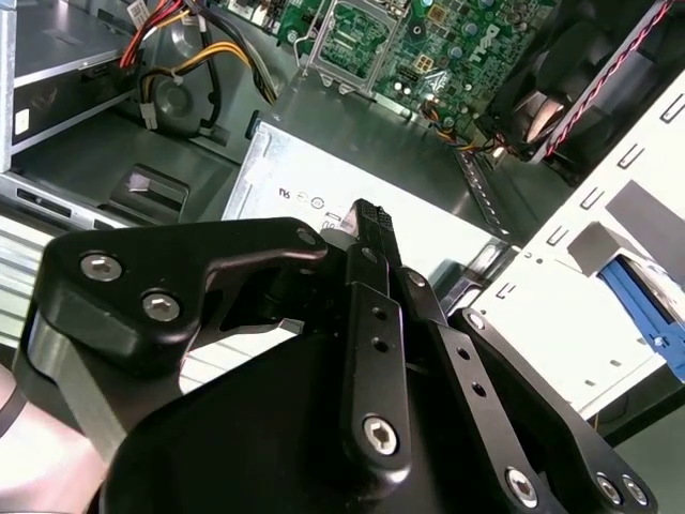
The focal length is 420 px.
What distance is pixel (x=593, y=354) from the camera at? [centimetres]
48 centimetres
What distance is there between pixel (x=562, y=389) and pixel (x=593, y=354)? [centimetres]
6 centimetres
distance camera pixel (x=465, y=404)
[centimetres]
8 centimetres
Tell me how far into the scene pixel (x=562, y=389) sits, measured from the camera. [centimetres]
51 centimetres
